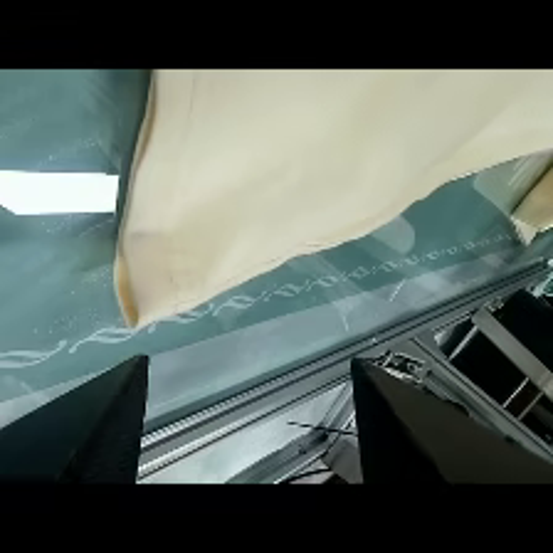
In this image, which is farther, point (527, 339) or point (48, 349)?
point (527, 339)

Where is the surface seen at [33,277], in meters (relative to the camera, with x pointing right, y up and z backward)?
(-0.063, 0.002, -0.168)

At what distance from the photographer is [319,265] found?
0.980 ft

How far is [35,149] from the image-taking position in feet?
0.47

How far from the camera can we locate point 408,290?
1.413 feet

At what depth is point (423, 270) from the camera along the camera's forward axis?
42.8 cm

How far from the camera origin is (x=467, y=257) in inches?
19.34

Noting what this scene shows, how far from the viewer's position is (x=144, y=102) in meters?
0.16

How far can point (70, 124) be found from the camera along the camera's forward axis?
0.14 metres

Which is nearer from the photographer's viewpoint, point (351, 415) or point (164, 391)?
point (164, 391)

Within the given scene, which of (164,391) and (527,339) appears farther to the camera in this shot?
(527,339)

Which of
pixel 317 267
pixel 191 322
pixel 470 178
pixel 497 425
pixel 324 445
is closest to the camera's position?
pixel 191 322

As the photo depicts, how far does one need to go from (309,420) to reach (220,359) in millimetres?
206

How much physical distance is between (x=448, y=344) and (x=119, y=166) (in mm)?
555

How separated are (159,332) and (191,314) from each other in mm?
17

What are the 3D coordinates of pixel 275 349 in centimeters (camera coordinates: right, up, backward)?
(1.0, -3.5, -32.8)

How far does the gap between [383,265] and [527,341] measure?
1.134ft

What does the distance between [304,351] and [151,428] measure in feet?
0.38

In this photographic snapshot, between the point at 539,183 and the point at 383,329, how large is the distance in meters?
0.18

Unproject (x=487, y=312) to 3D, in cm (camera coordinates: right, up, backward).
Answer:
(23.1, -2.6, -59.6)

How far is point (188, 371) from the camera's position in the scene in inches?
10.71

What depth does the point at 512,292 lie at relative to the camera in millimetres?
662

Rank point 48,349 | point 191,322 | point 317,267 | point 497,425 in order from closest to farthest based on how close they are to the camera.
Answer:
1. point 48,349
2. point 191,322
3. point 317,267
4. point 497,425
